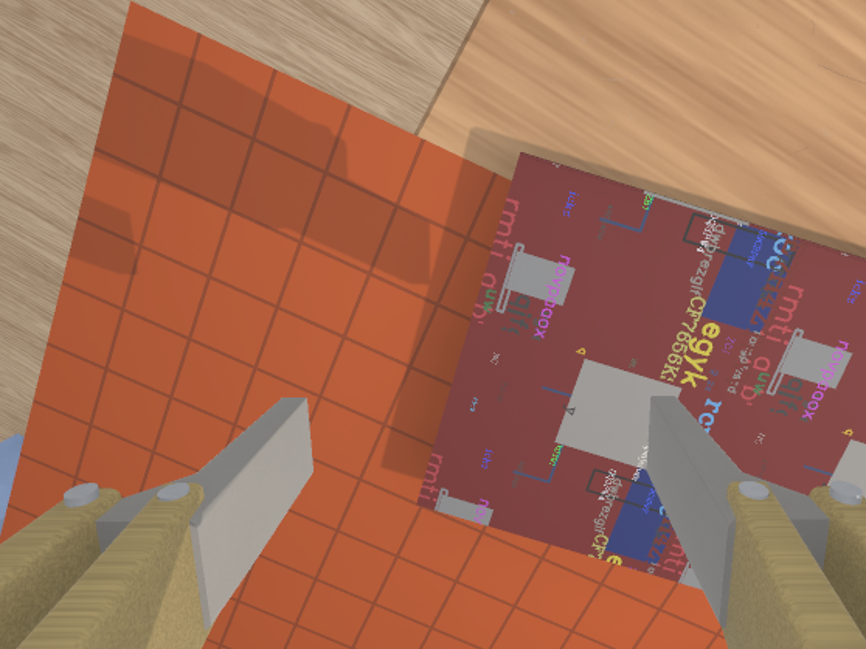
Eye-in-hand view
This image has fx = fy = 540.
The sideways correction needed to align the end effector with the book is 0.088 metres right.
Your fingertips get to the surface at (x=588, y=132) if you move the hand 0.035 metres right, 0.077 metres up and 0.071 metres forward.
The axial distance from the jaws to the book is 0.052 metres.
